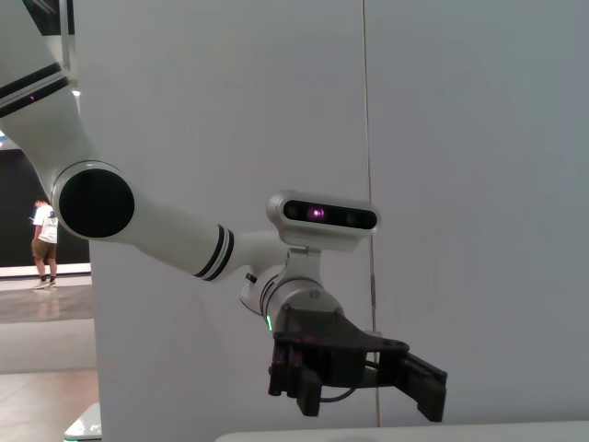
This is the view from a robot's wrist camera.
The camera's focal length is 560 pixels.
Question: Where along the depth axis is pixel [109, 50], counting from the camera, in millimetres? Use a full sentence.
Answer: The scene depth at pixel [109, 50] is 766 millimetres.

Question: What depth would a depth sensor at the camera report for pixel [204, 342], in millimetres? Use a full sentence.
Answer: The scene depth at pixel [204, 342] is 781 millimetres.

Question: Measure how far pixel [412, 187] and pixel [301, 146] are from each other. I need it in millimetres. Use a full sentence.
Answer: distance from pixel [412, 187] to pixel [301, 146] is roughly 162 millimetres

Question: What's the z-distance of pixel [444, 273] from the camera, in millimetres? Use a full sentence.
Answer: The range from the camera to pixel [444, 273] is 768 millimetres.

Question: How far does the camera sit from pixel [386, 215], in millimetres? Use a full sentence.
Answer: The image puts pixel [386, 215] at a depth of 766 millimetres.

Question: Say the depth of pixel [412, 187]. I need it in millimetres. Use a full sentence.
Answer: Pixel [412, 187] sits 762 millimetres from the camera.

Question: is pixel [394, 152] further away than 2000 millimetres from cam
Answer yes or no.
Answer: No.

